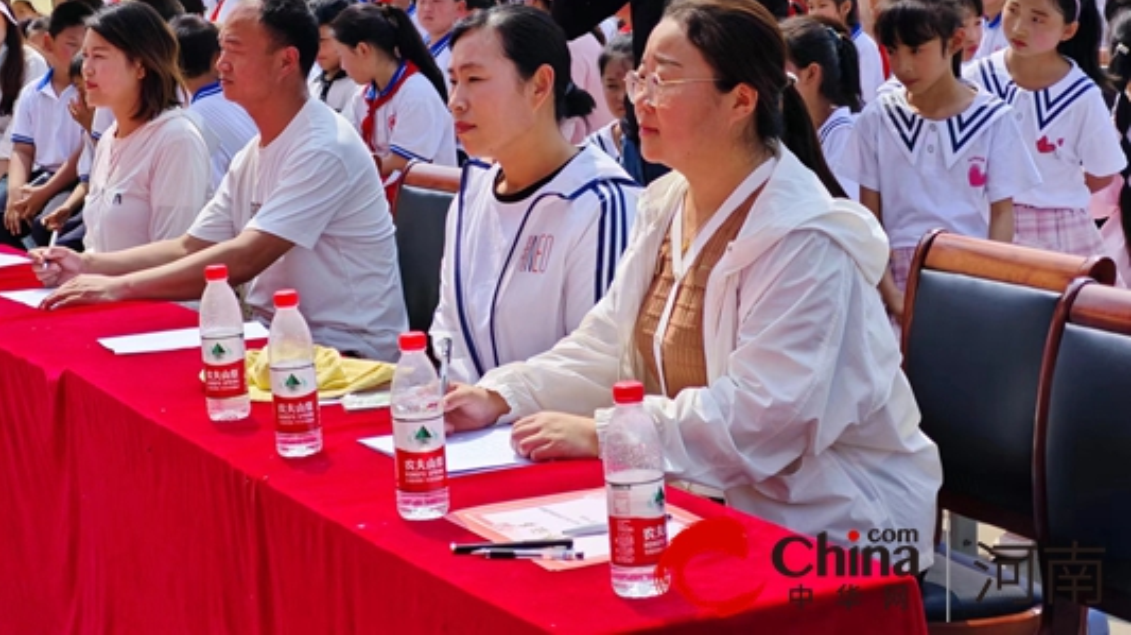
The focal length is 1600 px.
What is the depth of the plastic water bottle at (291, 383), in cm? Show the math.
Edges: (285, 288), (300, 457)
Actual size parallel to the image plane ≈ 25.2 cm
Size in pixels = √((300 − 285)² + (457 − 288)²) = 170 px
Distance = focal length × actual size / size in pixels = 1600 × 25.2 / 170 = 237.2 cm
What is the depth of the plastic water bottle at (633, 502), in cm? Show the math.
Edges: (625, 381), (644, 598)
Actual size parallel to the image plane ≈ 23.6 cm
Size in pixels = √((644 − 625)² + (598 − 381)²) = 218 px
Distance = focal length × actual size / size in pixels = 1600 × 23.6 / 218 = 173.2 cm
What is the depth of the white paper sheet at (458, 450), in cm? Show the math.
Edges: (358, 441), (510, 429)
Actual size parallel to the image plane ≈ 22.7 cm
Size in pixels = √((510 − 358)² + (441 − 429)²) = 152 px
Distance = focal length × actual size / size in pixels = 1600 × 22.7 / 152 = 238.9 cm
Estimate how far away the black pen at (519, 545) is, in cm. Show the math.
Edges: (450, 549), (573, 542)
Actual size parallel to the image plane ≈ 14.6 cm
Size in pixels = √((573 − 450)² + (549 − 542)²) = 123 px
Distance = focal length × actual size / size in pixels = 1600 × 14.6 / 123 = 189.9 cm
